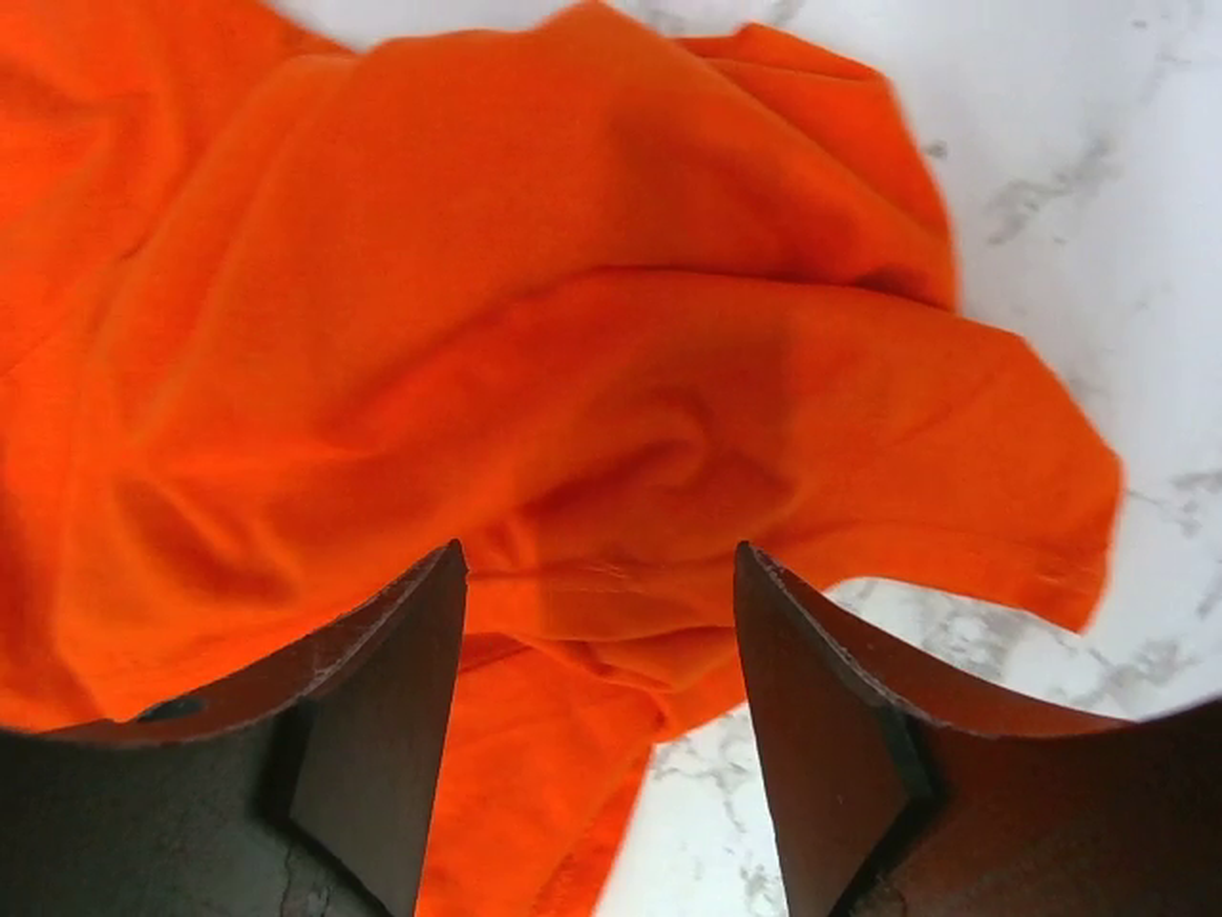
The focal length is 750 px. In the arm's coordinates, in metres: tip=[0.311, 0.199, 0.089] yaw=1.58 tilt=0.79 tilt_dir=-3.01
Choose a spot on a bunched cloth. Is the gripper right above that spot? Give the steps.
Bunched cloth: at (573, 384)
Where the gripper would land: (614, 536)
Gap right in the image ≈ -0.009 m
Gap up in the image ≈ 0.036 m
Image right, in the arm's axes = (cos(yaw), sin(yaw)) = (cos(1.58), sin(1.58)) = (-0.009, 1.000)
Image up, in the arm's axes = (-sin(yaw), cos(yaw)) = (-1.000, -0.009)
Move = gap right * image right + gap up * image up = -0.009 * (-0.009, 1.000) + 0.036 * (-1.000, -0.009) = (-0.036, -0.009) m
New position = tip + move = (0.311, 0.199) + (-0.036, -0.009) = (0.275, 0.190) m
Length of the move = sqrt((-0.036)^2 + (-0.009)^2) = 0.037 m
Lined up (within 0.02 m)? 0.037 >= 0.02, so no
